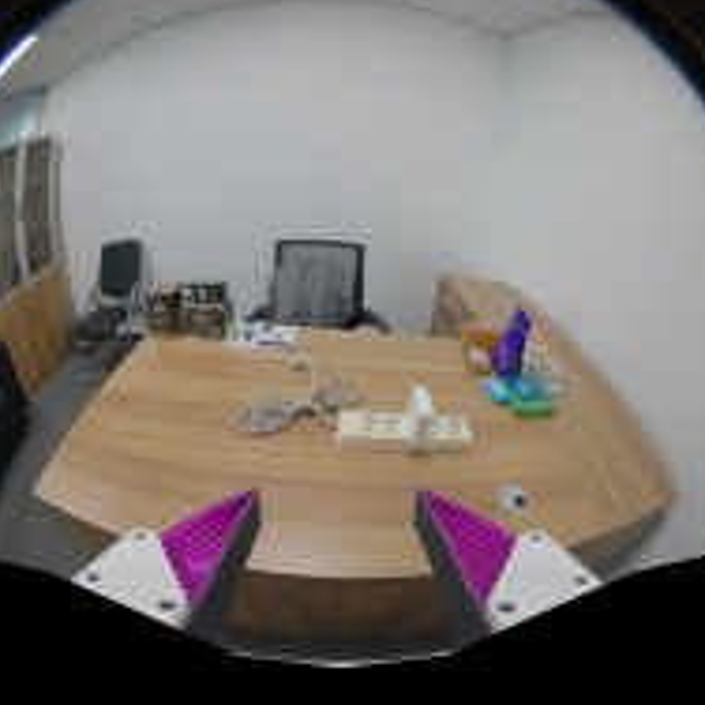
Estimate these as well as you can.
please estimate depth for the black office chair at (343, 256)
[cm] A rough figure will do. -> Approx. 145 cm
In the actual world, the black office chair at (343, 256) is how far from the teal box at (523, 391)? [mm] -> Approx. 996 mm
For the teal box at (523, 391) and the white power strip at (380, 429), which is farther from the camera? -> The teal box
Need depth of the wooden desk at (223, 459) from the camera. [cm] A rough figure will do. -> Approx. 53 cm
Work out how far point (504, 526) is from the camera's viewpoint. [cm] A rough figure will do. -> Approx. 46 cm
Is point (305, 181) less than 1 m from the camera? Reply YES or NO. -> NO
